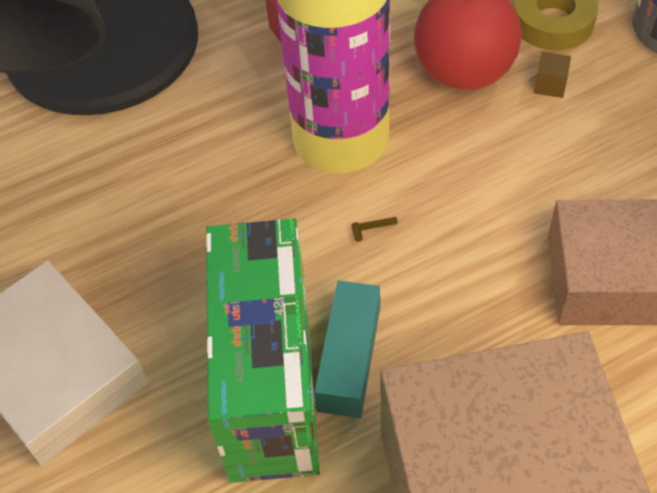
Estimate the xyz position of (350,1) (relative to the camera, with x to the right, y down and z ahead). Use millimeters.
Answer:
(14, -153, 618)

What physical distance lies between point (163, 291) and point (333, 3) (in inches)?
9.31

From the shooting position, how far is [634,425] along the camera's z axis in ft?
2.074

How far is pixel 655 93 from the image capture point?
0.789 metres

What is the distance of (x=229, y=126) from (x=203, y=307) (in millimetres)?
168

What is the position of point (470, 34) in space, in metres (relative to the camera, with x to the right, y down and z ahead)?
(0.106, -0.159, 0.739)

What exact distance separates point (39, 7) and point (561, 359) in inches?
14.34

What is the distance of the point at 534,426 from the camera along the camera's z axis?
53.6cm

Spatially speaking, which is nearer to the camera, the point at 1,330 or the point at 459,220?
the point at 1,330

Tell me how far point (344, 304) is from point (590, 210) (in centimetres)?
18.0

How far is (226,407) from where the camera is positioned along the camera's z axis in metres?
0.546

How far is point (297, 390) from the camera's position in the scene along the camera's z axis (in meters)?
0.549

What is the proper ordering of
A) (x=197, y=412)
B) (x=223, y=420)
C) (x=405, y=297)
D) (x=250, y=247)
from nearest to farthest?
(x=223, y=420)
(x=250, y=247)
(x=197, y=412)
(x=405, y=297)

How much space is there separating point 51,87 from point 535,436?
48.6 cm

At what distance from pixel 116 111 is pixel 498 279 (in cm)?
33.5

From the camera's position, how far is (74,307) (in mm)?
660

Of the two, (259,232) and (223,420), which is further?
(259,232)

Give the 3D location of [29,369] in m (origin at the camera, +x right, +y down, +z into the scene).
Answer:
(-0.192, 0.079, 0.635)

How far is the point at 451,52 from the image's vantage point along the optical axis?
74.6 cm

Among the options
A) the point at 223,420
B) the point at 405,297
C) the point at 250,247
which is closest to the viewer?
the point at 223,420

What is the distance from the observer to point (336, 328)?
648 millimetres

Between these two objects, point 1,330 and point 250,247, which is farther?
point 1,330

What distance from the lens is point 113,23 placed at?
2.746 ft
